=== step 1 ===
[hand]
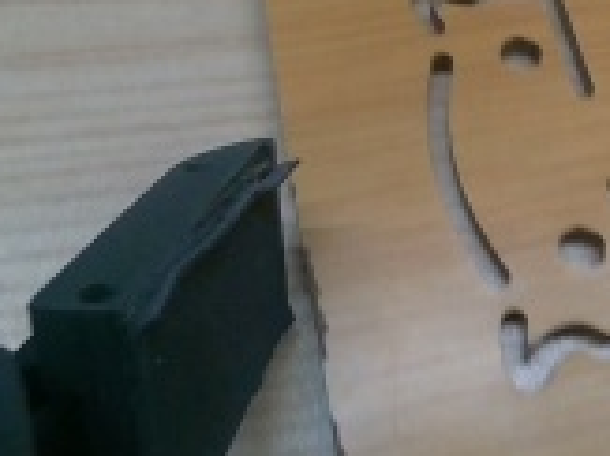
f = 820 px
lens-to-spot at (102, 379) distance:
7 cm
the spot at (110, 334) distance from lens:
7 cm
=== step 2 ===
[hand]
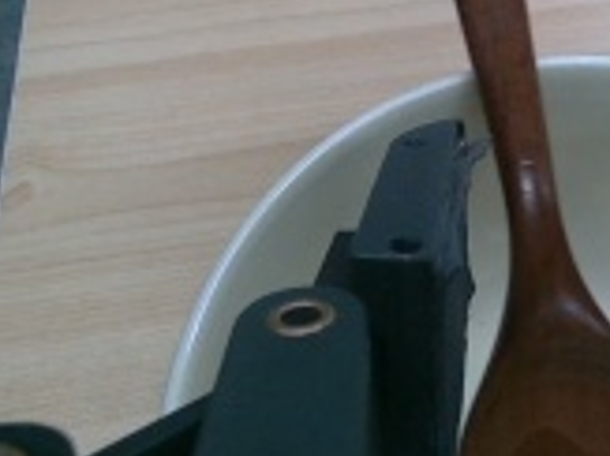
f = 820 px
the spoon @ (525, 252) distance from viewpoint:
11 cm
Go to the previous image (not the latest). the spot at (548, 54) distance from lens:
12 cm
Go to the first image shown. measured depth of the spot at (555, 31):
12 cm
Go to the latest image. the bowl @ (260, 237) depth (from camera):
13 cm
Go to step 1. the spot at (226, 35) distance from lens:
13 cm
